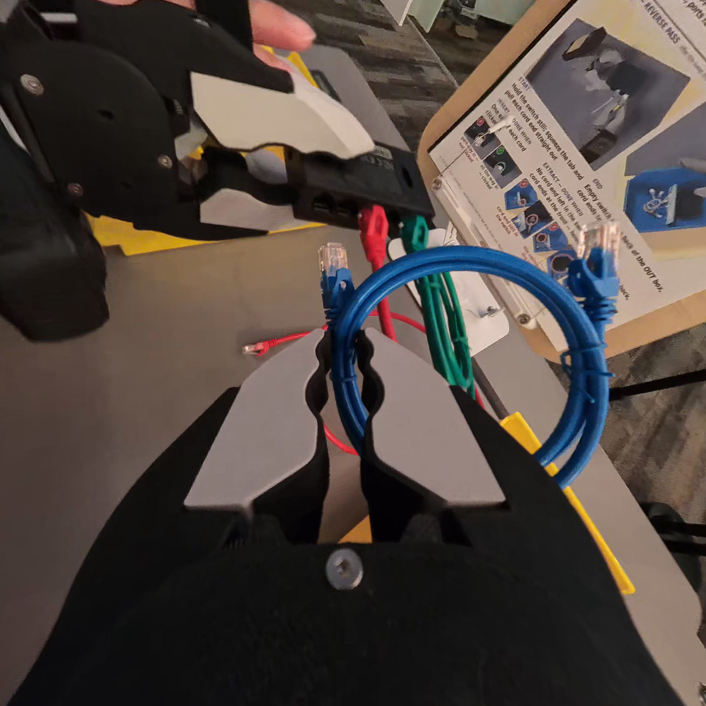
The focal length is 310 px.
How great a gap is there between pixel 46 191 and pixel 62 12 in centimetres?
8.1

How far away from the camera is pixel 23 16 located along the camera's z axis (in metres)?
0.10

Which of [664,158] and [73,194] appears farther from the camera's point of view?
[664,158]

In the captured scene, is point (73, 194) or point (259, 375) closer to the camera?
point (259, 375)

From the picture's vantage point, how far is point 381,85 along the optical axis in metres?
2.11

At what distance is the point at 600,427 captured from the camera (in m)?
0.13

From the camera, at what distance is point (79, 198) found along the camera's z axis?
0.14 metres

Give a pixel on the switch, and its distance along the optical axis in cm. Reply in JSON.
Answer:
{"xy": [363, 188], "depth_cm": 17.0}

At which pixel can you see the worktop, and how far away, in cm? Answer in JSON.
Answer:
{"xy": [158, 301], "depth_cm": 33.7}

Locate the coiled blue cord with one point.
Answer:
(480,260)

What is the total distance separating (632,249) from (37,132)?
431mm

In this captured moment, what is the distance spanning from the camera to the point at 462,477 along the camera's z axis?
0.07 meters

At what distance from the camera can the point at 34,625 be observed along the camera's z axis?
225 mm

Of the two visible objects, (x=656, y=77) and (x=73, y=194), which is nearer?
(x=73, y=194)

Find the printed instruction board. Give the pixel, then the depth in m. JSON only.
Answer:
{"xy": [581, 147], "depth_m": 0.308}

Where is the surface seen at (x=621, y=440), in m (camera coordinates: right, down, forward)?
(1.486, 0.487, 1.750)

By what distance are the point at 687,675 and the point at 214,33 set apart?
87.3 centimetres

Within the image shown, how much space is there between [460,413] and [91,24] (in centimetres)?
17.1

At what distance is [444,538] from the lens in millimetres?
64

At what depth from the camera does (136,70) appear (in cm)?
11.2

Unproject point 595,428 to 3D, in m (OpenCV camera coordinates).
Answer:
(0.099, 0.031, 0.130)
